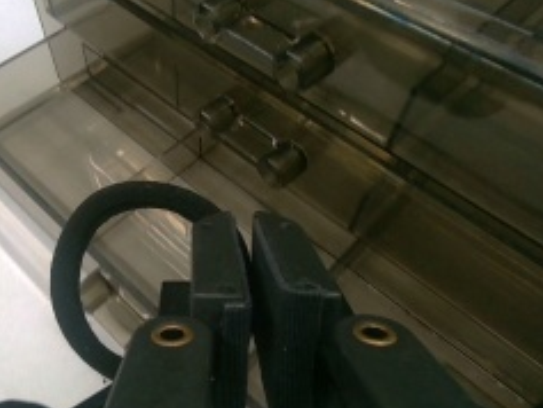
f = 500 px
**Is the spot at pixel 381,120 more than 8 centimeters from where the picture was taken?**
yes

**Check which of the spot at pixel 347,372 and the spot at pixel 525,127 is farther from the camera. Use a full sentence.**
Between the spot at pixel 347,372 and the spot at pixel 525,127, the one lying at greater depth is the spot at pixel 525,127.

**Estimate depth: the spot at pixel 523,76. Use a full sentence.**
The scene depth at the spot at pixel 523,76 is 9.4 centimeters.

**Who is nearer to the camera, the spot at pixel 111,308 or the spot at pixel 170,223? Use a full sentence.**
Between the spot at pixel 111,308 and the spot at pixel 170,223, the one closer to the camera is the spot at pixel 111,308.

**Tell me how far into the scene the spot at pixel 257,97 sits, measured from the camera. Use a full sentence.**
In camera coordinates, the spot at pixel 257,97 has a depth of 13.9 centimeters.

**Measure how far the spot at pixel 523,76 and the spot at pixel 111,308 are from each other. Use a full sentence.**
The distance of the spot at pixel 523,76 from the spot at pixel 111,308 is about 11.6 centimeters.

